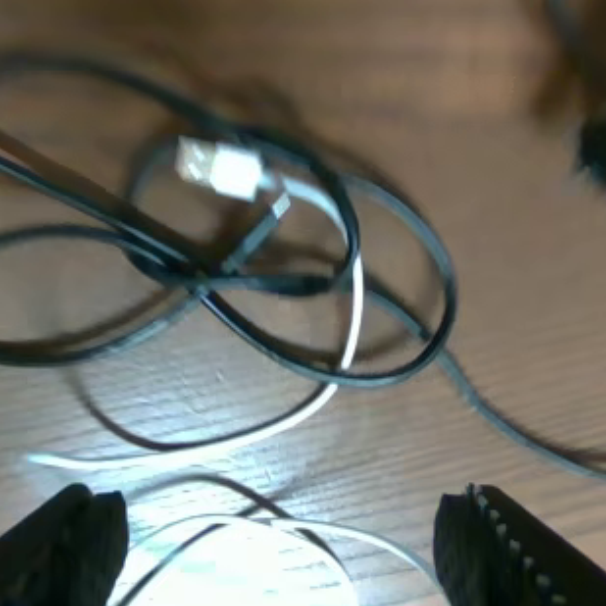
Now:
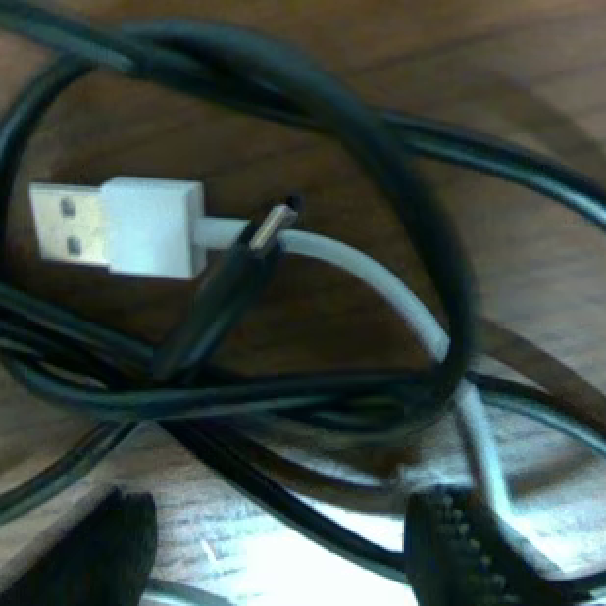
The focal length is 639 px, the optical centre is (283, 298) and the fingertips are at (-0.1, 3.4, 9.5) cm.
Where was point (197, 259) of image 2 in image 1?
[254, 192]
